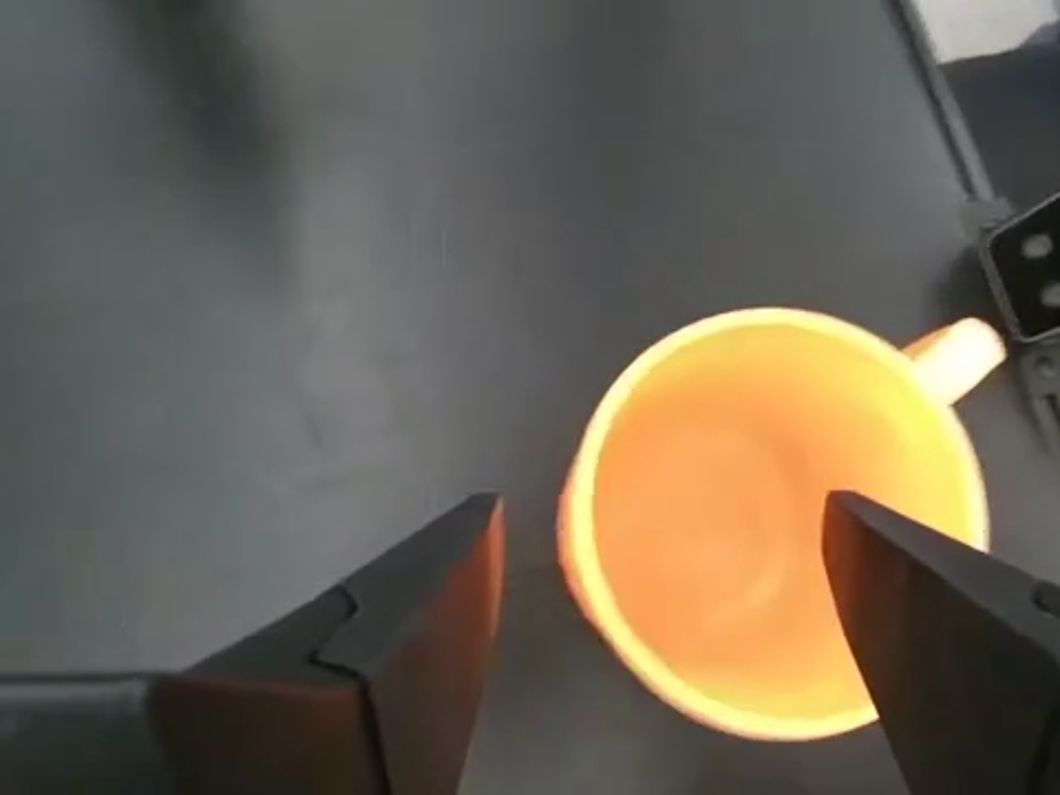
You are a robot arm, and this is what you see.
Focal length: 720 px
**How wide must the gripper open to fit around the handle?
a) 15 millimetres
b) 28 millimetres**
a)

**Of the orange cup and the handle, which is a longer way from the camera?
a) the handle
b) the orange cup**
b)

